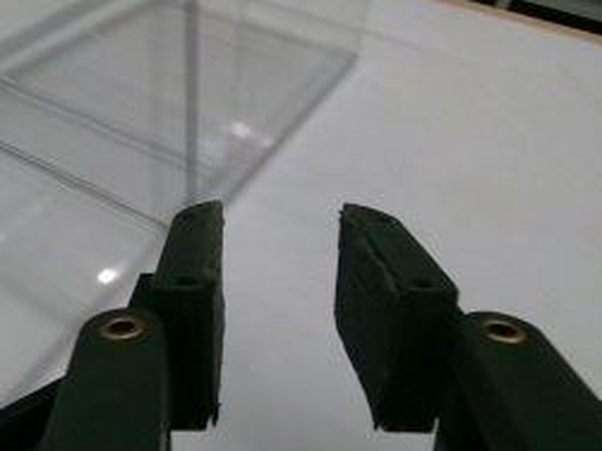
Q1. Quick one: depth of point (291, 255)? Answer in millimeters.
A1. 212 mm

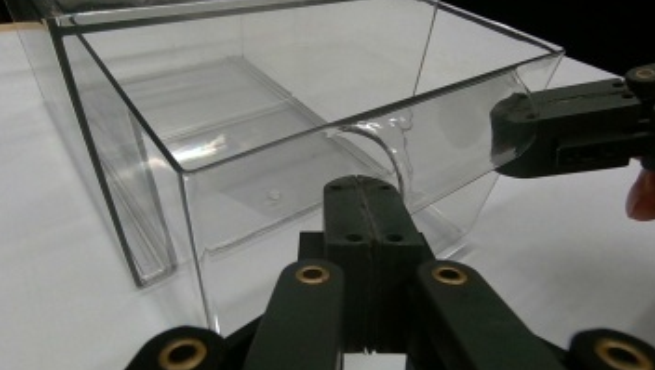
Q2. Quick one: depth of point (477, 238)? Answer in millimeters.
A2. 220 mm

